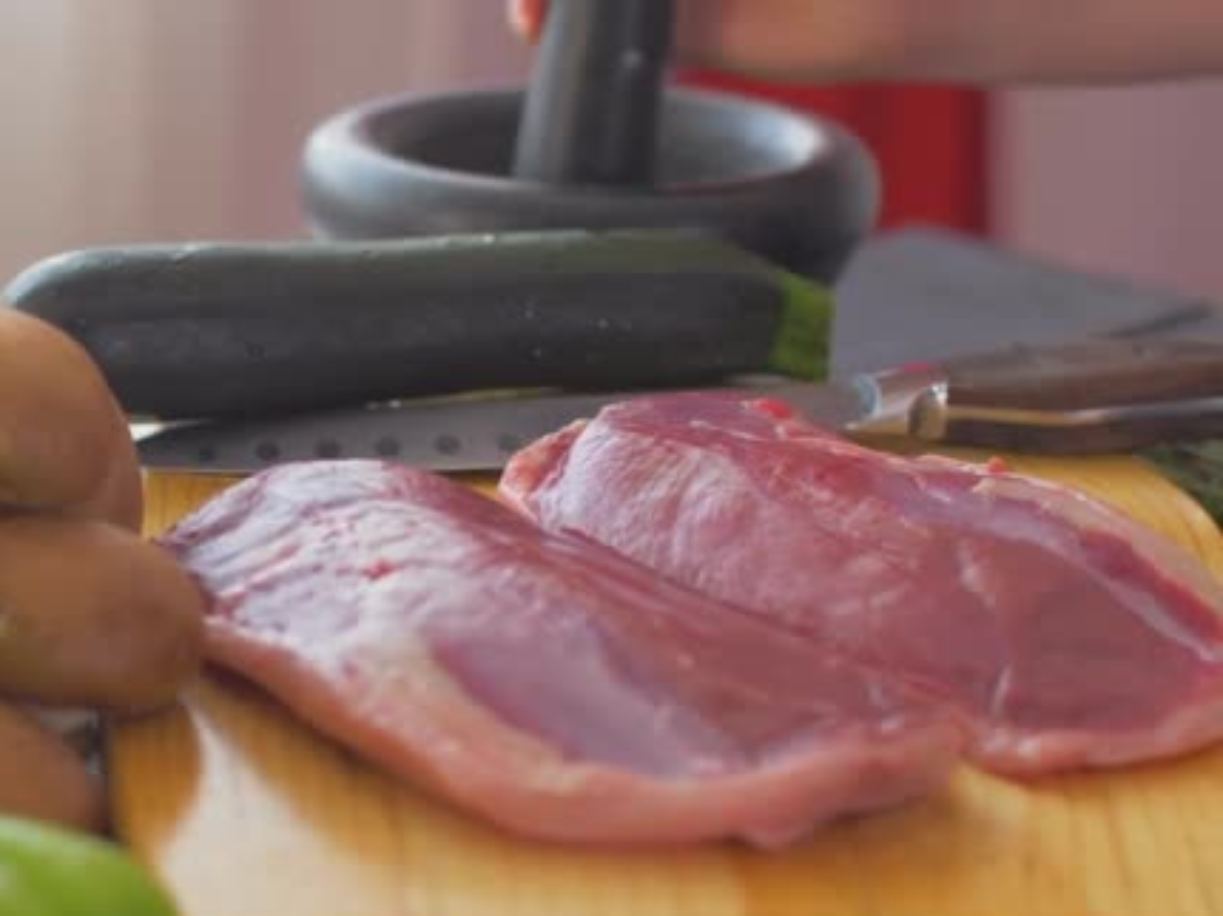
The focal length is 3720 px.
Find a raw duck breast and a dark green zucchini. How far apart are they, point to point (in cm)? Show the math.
Raw duck breast: at (538, 667), depth: about 71.2 cm
Dark green zucchini: at (422, 317), depth: about 90.6 cm
Offset in the image plane: about 7.8 cm
Depth offset = 90.6 - 71.2 = 19.4 cm
Distance = sqrt(offset in the image plane^2 + depth offset^2) = sqrt(7.8^2 + 19.4^2) = 20.9 cm
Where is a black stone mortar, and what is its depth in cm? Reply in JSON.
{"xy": [689, 189], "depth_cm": 98.0}
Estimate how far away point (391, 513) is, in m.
0.768
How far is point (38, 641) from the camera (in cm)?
69.5
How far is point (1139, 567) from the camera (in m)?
0.770
